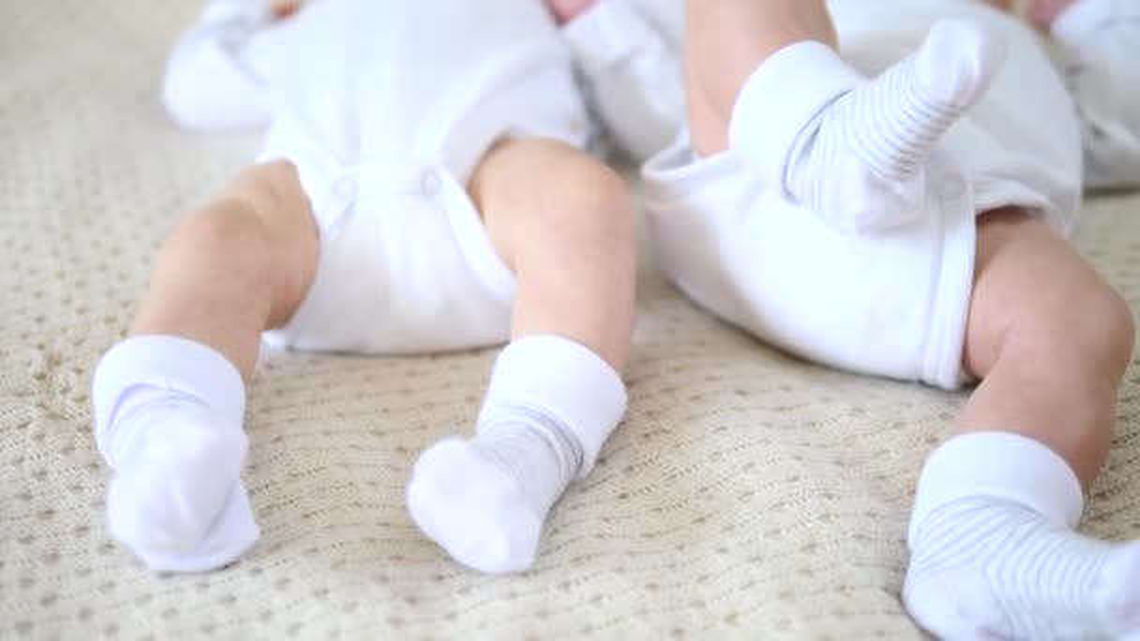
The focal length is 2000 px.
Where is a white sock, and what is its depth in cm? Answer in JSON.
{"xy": [859, 124], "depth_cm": 66.4}
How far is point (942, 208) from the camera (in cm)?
71.5
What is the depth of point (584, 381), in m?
0.688
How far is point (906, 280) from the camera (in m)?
0.711
